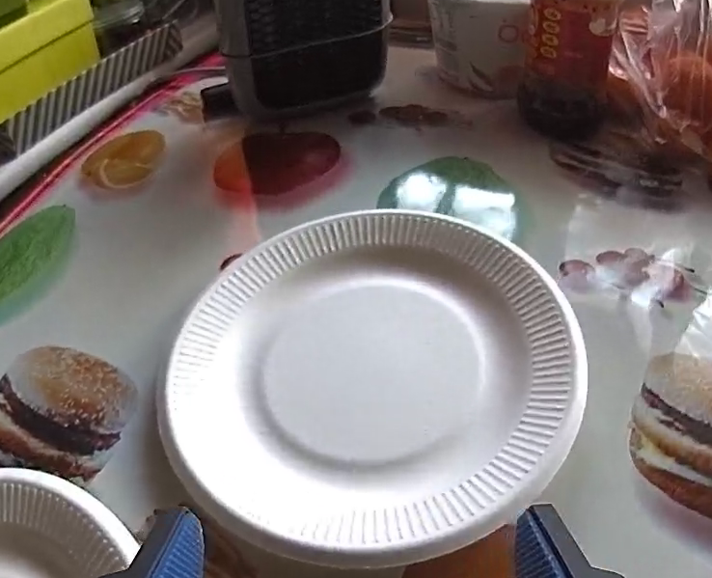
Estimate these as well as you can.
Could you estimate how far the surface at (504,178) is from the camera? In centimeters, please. I'd say 35.0 centimeters.
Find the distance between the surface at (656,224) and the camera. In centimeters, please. That's 31.4 centimeters.
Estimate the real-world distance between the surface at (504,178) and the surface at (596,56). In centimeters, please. That's roughly 10.9 centimeters.
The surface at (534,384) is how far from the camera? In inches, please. Its depth is about 8.8 inches.
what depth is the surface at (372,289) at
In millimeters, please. About 275 millimeters.
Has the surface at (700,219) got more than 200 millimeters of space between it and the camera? Yes.
